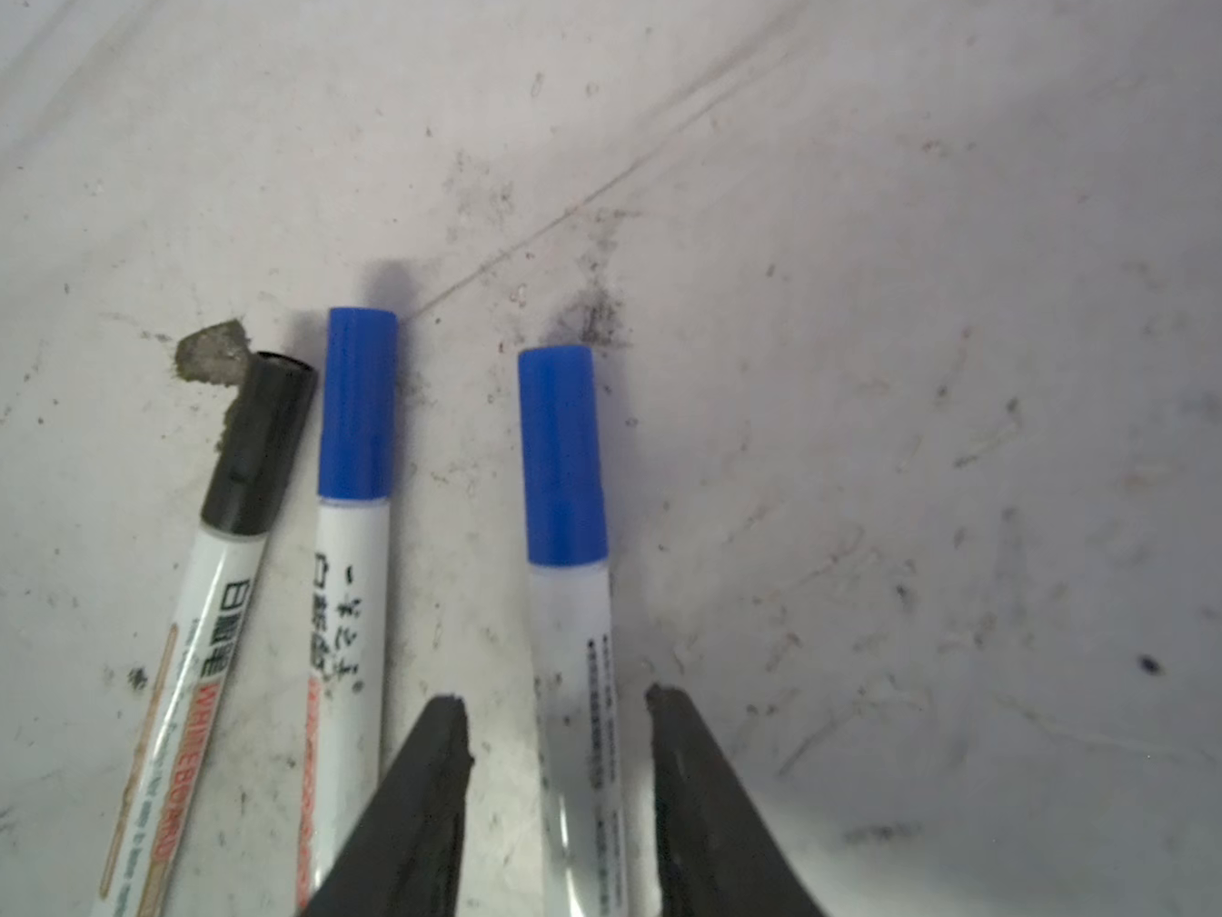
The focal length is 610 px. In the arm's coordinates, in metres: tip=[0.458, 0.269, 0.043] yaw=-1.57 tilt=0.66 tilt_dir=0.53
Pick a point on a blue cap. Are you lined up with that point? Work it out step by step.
Blue cap: at (558, 397)
Where the gripper would land if lowered vertically: (557, 707)
Gap right in the picture ≈ 0.001 m
Gap up in the picture ≈ 0.047 m
Picture right, in the arm's axes = (cos(yaw), sin(yaw)) = (cos(-1.57), sin(-1.57)) = (0.001, -1.000)
Picture up, in the arm's axes = (-sin(yaw), cos(yaw)) = (1.000, 0.001)
Move = gap right × picture right + gap up × picture up = 0.001 × (0.001, -1.000) + 0.047 × (1.000, 0.001) = (0.047, -0.001) m
New position = tip + move = (0.458, 0.269) + (0.047, -0.001) = (0.505, 0.268) m
Distance to move = √(0.047² + (-0.001)²) = 0.047 m
Lined up (within 0.02 m)? 0.047 ≥ 0.02, so no
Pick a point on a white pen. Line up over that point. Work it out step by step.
White pen: at (262, 439)
Where the gripper would land if lowered vertically: (557, 707)
Gap right in the picture ≈ -0.062 m
Gap up in the picture ≈ 0.040 m
Picture right, in the arm's axes = (cos(yaw), sin(yaw)) = (cos(-1.57), sin(-1.57)) = (0.001, -1.000)
Picture up, in the arm's axes = (-sin(yaw), cos(yaw)) = (1.000, 0.001)
Move = gap right × picture right + gap up × picture up = -0.062 × (0.001, -1.000) + 0.040 × (1.000, 0.001) = (0.040, 0.062) m
New position = tip + move = (0.458, 0.269) + (0.040, 0.062) = (0.498, 0.331) m
Distance to move = √(0.040² + 0.062²) = 0.074 m
Already lined up (within 0.02 m)? 0.074 ≥ 0.02, so no
